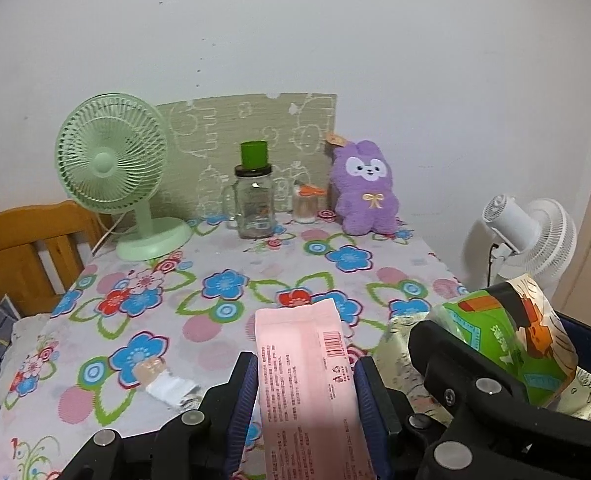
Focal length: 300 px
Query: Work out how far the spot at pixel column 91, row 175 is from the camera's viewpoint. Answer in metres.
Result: 0.406 m
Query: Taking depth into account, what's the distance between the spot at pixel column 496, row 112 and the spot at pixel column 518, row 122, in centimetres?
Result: 9.9 cm
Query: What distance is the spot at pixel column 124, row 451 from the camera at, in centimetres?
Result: 5.8 cm
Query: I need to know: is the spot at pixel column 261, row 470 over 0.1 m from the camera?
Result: yes
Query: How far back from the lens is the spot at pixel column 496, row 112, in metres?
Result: 0.654 m
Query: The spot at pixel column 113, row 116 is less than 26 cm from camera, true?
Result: no
